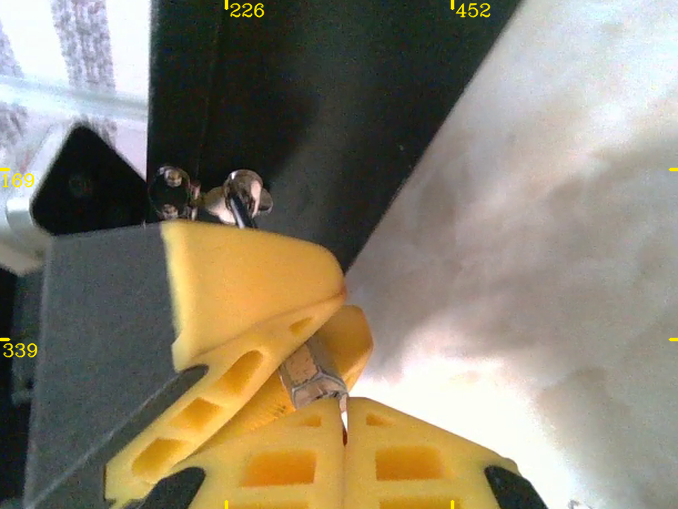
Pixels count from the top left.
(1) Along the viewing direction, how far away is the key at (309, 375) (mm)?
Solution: 94
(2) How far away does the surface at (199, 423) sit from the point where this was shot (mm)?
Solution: 90
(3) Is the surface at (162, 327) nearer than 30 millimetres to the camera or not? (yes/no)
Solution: No
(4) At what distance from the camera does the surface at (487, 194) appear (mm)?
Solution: 119
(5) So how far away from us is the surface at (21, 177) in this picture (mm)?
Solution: 134
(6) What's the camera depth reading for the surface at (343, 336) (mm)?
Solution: 120
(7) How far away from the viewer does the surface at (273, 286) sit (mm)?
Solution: 89
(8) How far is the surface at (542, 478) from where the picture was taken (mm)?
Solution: 96
